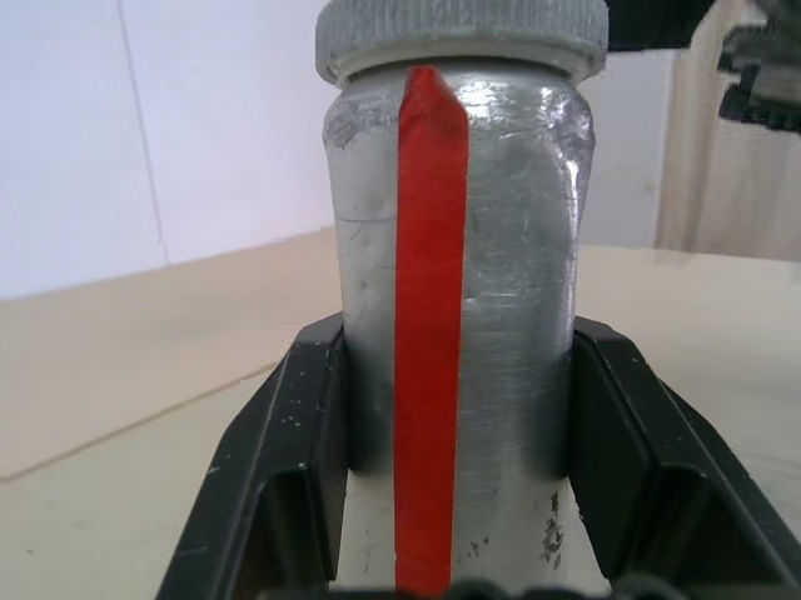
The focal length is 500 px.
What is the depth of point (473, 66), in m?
0.065
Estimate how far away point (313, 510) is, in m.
0.062
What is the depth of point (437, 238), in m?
0.066
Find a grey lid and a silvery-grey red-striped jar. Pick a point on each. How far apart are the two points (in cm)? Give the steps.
Grey lid: at (363, 34), depth ≈ 6.6 cm
Silvery-grey red-striped jar: at (459, 138), depth ≈ 6.3 cm
Gap in the image plane ≈ 2.0 cm
Depth gap = 6.6 - 6.3 = 0.3 cm
Straight-line distance = √(gap in the image plane² + depth gap²) = √(2.0² + 0.3²) = 2.0 cm
